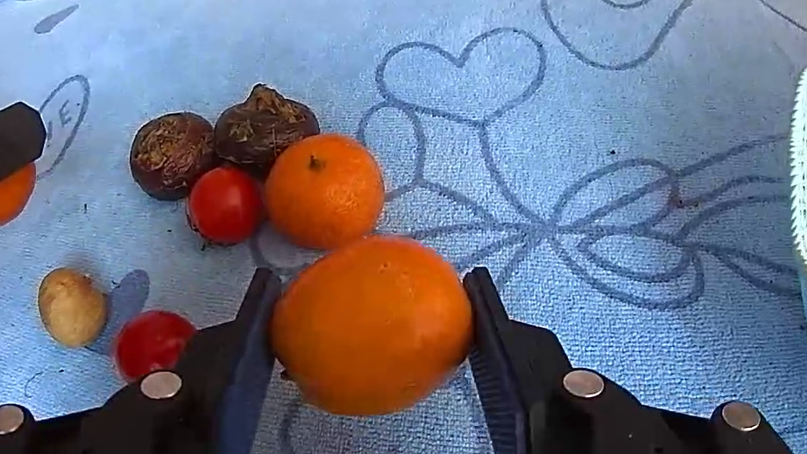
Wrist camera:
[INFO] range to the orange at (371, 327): 9.5 cm
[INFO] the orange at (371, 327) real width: 3.9 cm
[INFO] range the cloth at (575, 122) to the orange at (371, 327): 14.8 cm
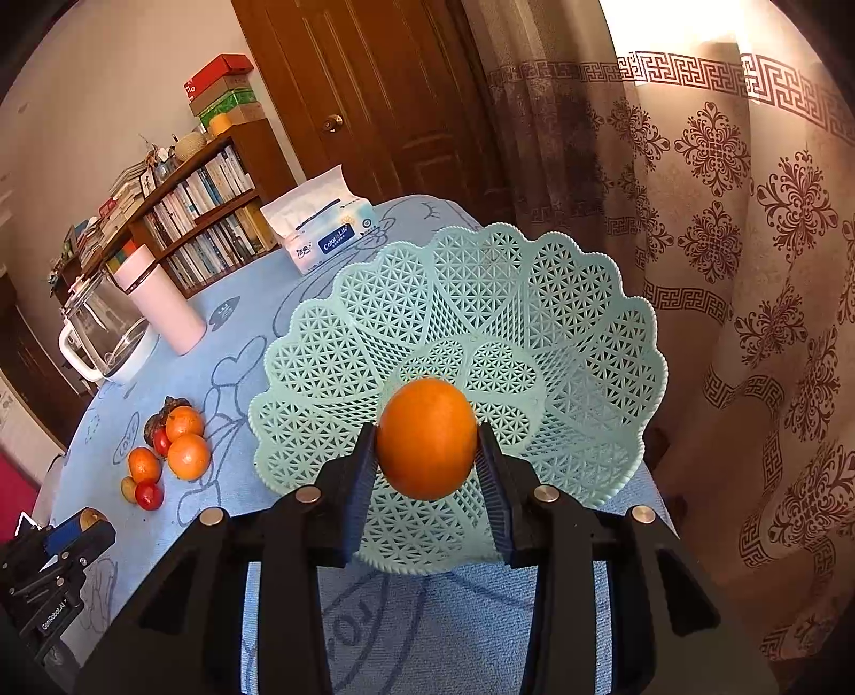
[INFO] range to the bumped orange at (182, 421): 22.8 cm
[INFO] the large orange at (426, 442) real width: 3.5 cm
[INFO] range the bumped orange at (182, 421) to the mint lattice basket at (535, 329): 29.6 cm
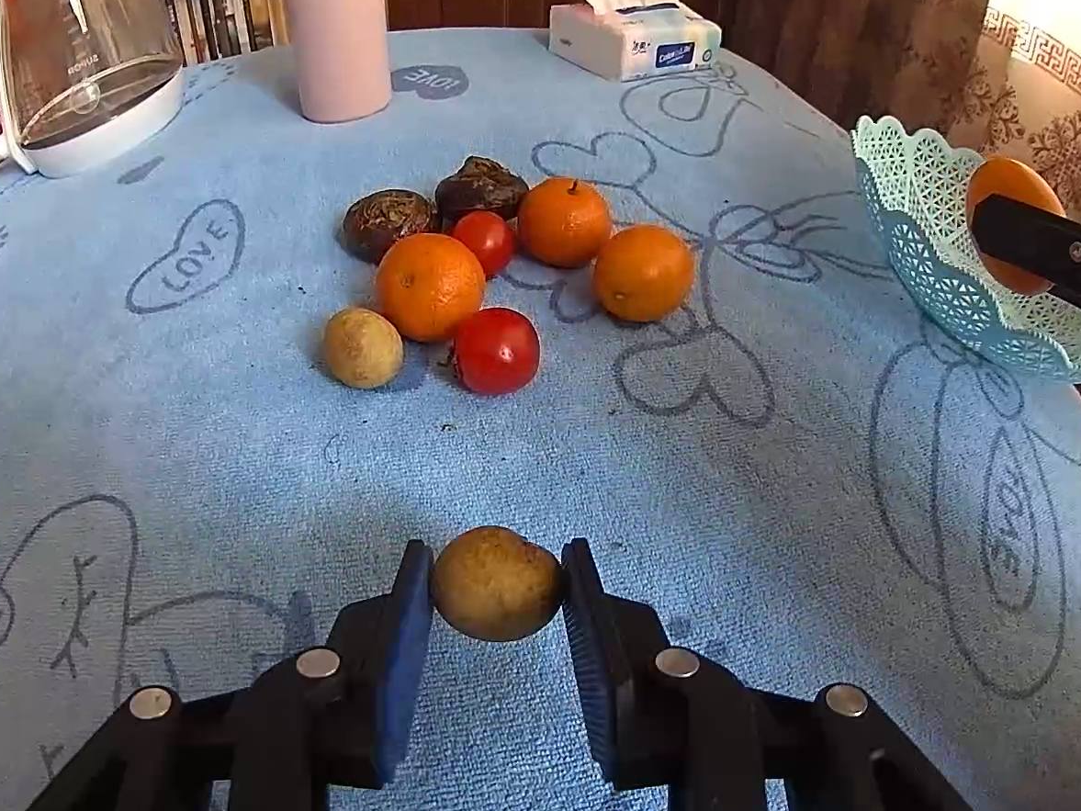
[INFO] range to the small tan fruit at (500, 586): 10.7 cm
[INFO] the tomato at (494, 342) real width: 2.7 cm
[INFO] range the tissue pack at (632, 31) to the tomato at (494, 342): 33.0 cm
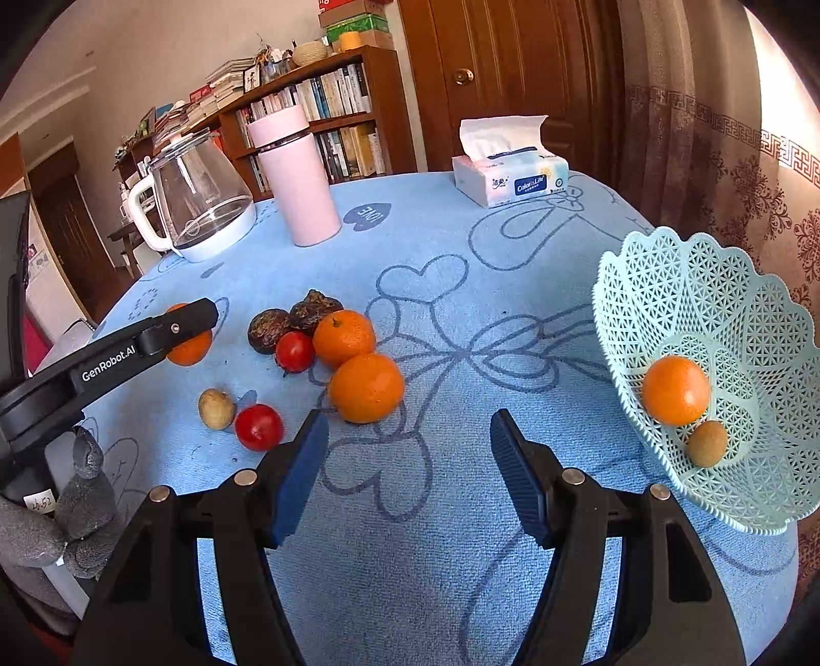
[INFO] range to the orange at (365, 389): 15.7 cm
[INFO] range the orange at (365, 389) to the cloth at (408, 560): 8.8 cm
